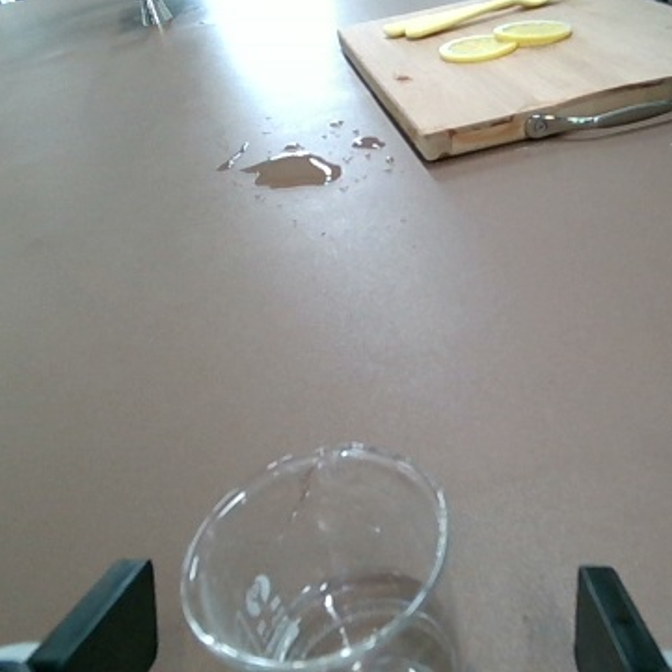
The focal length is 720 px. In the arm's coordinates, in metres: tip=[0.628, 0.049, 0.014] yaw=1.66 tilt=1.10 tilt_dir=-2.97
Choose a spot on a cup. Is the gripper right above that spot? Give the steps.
Cup: at (313, 589)
Where the gripper would land: (390, 632)
Offset right in the picture ≈ -0.021 m
Offset up in the picture ≈ 0.014 m
Picture right, in the arm's axes = (cos(yaw), sin(yaw)) = (cos(1.66), sin(1.66)) = (-0.089, 0.996)
Picture up, in the arm's axes = (-sin(yaw), cos(yaw)) = (-0.996, -0.089)
Move = offset right × picture right + offset up × picture up = -0.021 × (-0.089, 0.996) + 0.014 × (-0.996, -0.089) = (-0.012, -0.022) m
Target = tip + move = (0.628, 0.049) + (-0.012, -0.022) = (0.616, 0.027) m
Length of the move = √((-0.012)² + (-0.022)²) = 0.025 m
Lined up (within 0.02 m)? 0.025 ≥ 0.02, so no
